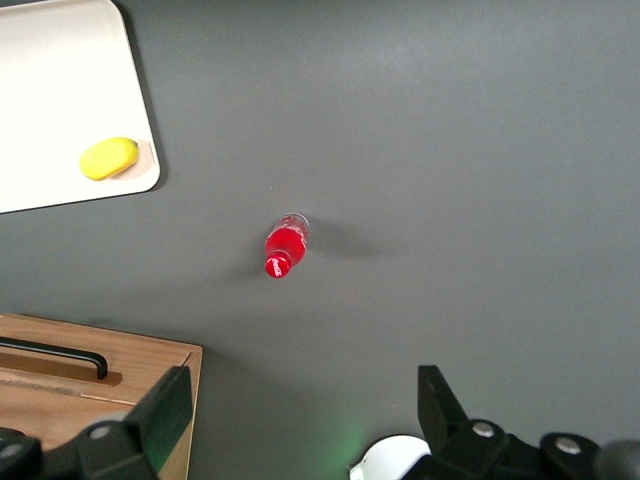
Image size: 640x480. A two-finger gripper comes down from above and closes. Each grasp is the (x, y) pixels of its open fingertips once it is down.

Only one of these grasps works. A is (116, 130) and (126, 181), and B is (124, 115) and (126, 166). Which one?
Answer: A

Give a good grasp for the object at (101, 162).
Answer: [[100, 136], [127, 179]]

